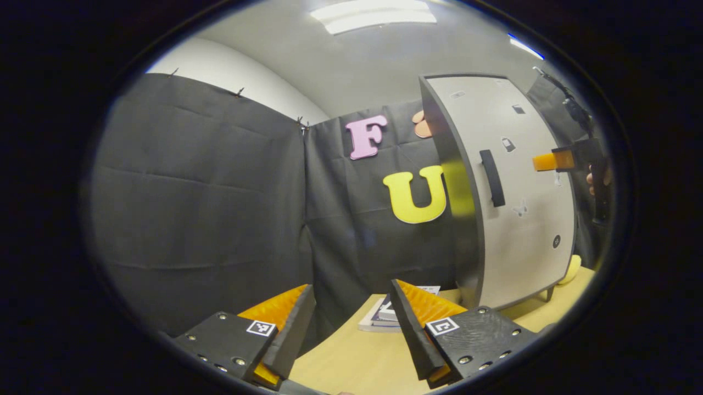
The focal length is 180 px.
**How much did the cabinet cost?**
The photo can't show what the cabinet cost.

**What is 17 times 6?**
17 times 6 is 102.

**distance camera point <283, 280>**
80.1 centimeters.

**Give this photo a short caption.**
Robot gripper facing a small cabinet and colorful letters

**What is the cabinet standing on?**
A light wooden table

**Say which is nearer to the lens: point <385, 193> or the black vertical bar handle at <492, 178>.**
The black vertical bar handle at <492, 178>.

